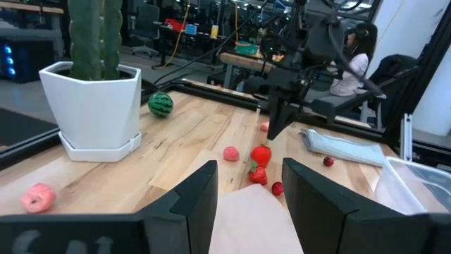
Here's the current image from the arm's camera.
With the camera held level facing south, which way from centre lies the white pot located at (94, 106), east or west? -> East
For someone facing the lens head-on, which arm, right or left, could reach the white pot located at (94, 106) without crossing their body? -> Right
